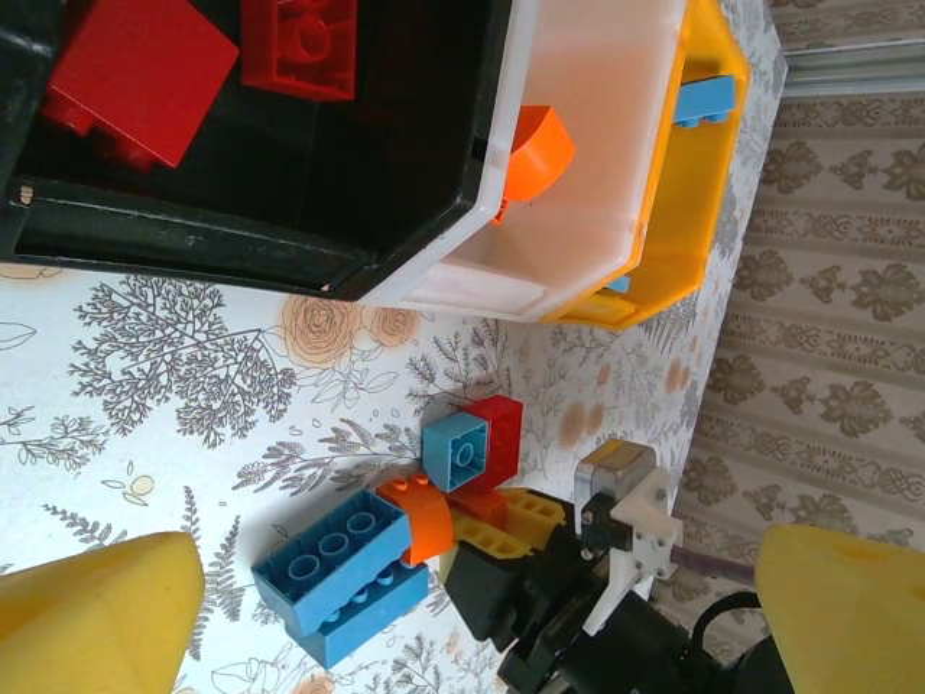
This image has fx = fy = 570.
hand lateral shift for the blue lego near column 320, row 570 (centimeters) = left 6.5
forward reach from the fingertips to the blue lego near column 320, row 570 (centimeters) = 10.5
